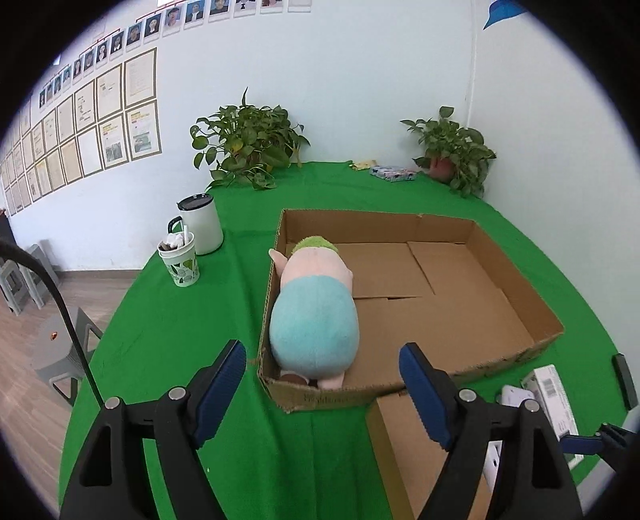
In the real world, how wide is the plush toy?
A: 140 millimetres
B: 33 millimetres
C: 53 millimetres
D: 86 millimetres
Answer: D
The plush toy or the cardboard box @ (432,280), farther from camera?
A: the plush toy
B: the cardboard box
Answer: B
